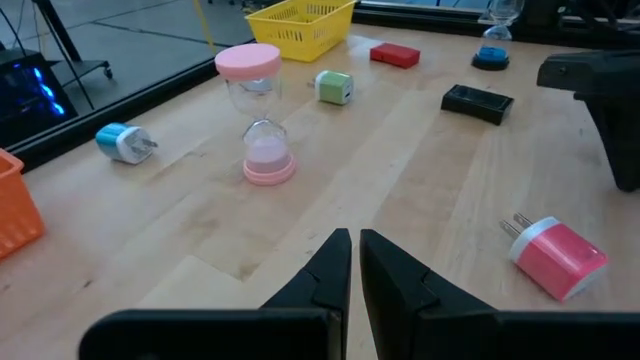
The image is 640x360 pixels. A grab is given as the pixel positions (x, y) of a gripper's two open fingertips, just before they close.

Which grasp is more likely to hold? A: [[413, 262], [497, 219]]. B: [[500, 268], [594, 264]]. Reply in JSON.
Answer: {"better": "B", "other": "misses"}

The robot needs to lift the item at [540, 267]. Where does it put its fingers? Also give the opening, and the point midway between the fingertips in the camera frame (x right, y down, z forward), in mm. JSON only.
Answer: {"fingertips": [[500, 230], [619, 302]], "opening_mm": 64, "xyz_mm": [134, 46, 187]}

